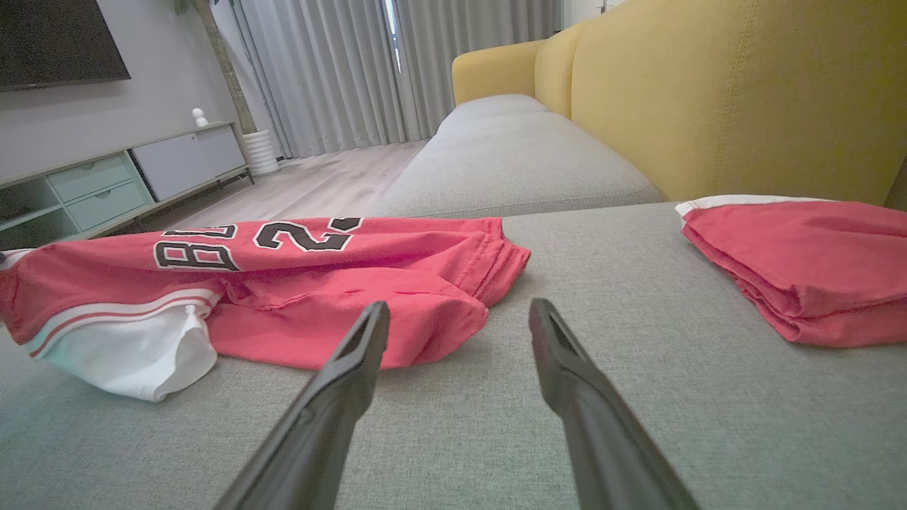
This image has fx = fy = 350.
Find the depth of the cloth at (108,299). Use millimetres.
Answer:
I'd say 263 mm.
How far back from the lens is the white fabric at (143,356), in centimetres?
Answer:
Approximately 25.5 cm.
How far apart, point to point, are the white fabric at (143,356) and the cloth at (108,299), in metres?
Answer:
About 0.056 m.
